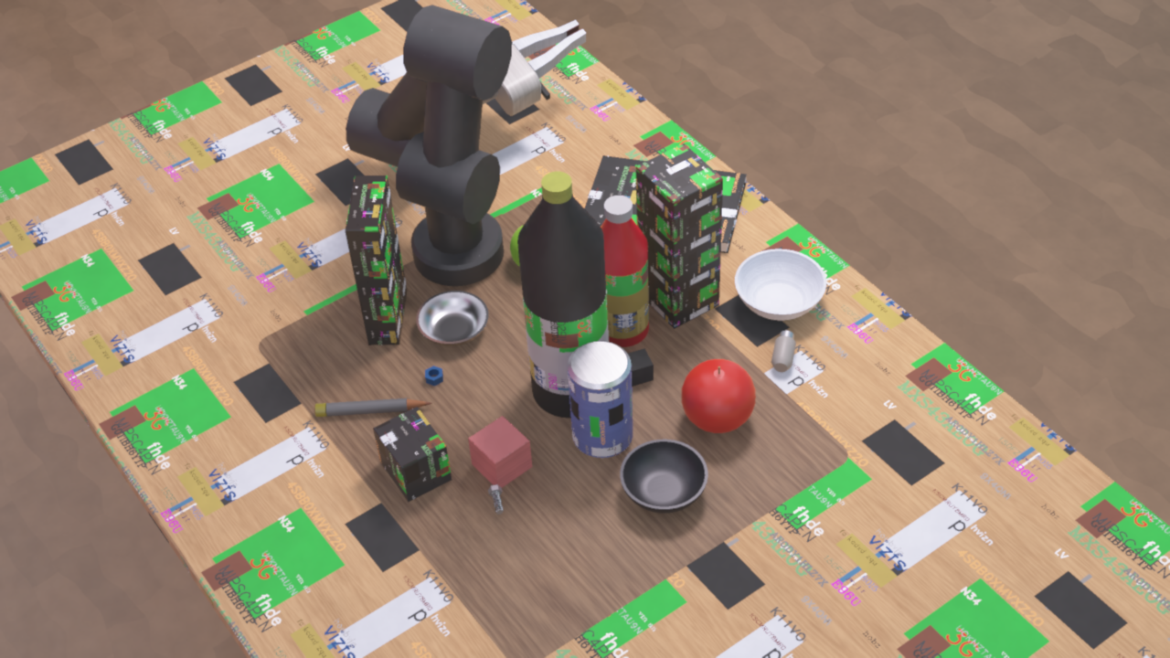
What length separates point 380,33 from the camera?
7.481 ft

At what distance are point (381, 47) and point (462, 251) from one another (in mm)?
467

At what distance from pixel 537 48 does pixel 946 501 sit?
0.78 meters

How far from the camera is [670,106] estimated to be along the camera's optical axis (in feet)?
10.57

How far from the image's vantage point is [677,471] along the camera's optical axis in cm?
173.2

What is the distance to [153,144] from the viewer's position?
2.14 metres

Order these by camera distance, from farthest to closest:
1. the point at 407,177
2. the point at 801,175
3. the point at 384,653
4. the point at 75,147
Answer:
the point at 801,175, the point at 75,147, the point at 407,177, the point at 384,653

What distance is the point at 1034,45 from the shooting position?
3.31m

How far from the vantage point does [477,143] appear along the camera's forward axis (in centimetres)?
184.7

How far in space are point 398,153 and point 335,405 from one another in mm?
341

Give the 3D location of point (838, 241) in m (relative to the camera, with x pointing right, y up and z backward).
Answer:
(0.459, 0.158, -2.946)

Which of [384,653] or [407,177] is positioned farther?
[407,177]

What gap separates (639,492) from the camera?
5.628 feet

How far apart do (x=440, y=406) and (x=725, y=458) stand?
323mm

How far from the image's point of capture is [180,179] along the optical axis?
2.09 metres

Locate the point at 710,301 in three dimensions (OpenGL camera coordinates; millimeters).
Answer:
(145, 32, -1884)

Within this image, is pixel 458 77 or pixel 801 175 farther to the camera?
pixel 801 175
